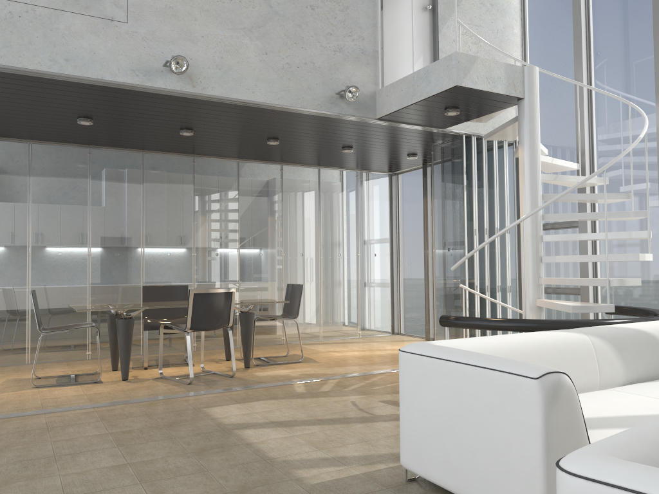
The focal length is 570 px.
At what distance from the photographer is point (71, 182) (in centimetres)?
712

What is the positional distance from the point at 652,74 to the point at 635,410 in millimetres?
4310

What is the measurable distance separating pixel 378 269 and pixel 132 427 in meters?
5.82

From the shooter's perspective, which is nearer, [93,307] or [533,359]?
[533,359]

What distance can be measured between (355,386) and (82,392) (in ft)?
8.25

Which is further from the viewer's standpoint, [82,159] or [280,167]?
[280,167]

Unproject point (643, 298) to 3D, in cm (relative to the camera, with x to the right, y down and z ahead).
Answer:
(322, 52, 585)

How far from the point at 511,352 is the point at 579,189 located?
397cm

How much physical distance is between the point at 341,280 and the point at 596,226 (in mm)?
3911

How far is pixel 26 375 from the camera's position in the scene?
6116 millimetres

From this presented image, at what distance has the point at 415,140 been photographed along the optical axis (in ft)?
23.4

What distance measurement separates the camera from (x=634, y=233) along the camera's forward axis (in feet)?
16.1

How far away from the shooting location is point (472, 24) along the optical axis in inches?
268

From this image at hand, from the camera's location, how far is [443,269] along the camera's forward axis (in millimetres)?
7081

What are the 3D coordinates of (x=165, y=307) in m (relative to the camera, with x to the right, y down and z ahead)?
(-1.69, 0.62, 5.87)

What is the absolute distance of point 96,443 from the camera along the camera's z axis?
3.66m

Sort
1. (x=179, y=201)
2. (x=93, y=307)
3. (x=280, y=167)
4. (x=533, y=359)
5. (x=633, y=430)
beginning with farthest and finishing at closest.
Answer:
(x=280, y=167) → (x=179, y=201) → (x=93, y=307) → (x=533, y=359) → (x=633, y=430)

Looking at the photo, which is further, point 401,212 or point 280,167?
point 401,212

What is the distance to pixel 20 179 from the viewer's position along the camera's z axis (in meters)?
6.88

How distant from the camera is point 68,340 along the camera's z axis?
7.03 metres

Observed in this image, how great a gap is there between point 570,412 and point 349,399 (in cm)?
281

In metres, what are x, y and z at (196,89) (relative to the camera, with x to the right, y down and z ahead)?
(-1.20, -1.42, 5.14)

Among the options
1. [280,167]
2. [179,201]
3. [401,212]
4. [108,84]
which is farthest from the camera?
[401,212]
